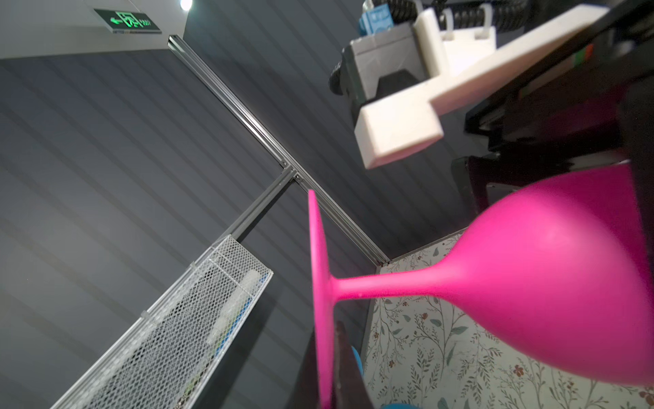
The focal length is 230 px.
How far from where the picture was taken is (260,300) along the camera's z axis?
52.4 cm

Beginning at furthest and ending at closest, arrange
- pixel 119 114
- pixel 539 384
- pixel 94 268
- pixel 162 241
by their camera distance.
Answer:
pixel 119 114 → pixel 162 241 → pixel 94 268 → pixel 539 384

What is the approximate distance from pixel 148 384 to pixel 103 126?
461 millimetres

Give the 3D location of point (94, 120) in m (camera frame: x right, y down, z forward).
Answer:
(-0.468, -0.158, 0.459)

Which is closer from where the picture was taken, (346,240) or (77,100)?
(77,100)

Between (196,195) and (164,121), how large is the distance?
196 mm

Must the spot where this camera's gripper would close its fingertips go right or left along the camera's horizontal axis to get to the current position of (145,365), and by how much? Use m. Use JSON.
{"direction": "left", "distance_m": 0.243}

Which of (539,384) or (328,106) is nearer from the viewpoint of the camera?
(539,384)

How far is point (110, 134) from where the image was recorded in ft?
1.531

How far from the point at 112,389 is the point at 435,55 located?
454 millimetres

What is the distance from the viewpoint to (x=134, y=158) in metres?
0.477

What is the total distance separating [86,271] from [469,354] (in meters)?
0.661

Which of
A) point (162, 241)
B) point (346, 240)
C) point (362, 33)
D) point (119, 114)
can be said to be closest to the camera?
point (362, 33)

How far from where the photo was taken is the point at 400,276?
0.310 ft

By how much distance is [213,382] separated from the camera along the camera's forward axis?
40.3 centimetres

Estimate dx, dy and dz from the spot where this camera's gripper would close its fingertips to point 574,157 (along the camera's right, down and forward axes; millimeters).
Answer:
(138, -76, 33)

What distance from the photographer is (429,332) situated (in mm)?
509

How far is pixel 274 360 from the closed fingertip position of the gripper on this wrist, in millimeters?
483

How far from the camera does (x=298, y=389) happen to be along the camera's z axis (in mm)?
62

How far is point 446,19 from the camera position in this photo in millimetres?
105

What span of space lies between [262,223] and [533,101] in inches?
23.25

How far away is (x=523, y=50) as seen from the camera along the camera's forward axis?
0.085m

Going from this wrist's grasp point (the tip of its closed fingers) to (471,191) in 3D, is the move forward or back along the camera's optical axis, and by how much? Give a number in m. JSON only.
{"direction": "forward", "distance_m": 0.050}

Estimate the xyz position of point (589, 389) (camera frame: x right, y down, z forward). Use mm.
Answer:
(336, 221, 292)

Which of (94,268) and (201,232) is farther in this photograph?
(201,232)

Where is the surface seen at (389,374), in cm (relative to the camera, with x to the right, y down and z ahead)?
(13.8, 35.4, 51.2)

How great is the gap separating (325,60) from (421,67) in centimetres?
57.8
